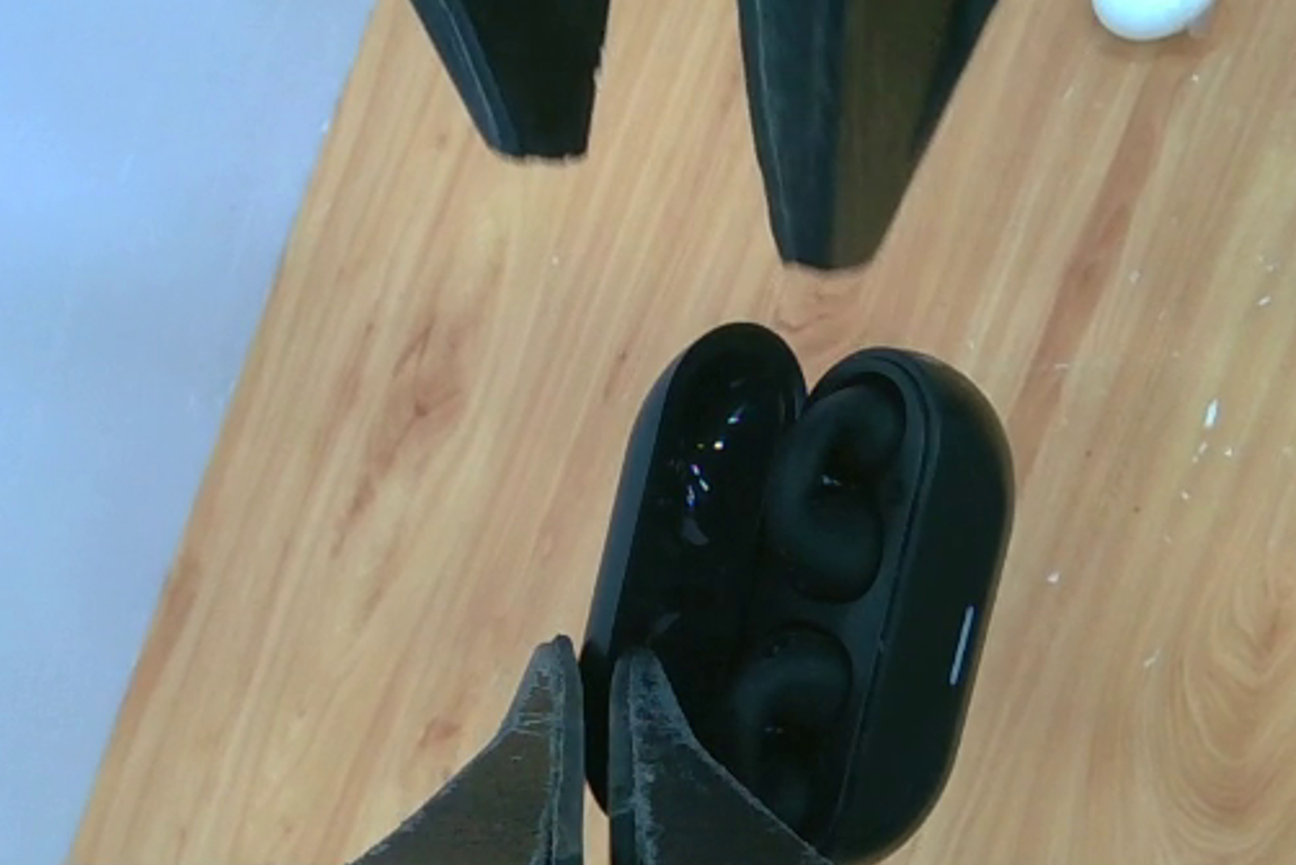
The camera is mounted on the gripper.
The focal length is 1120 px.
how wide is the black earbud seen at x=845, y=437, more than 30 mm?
No
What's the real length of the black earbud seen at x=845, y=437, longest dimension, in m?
0.026
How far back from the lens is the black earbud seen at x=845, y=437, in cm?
13.5
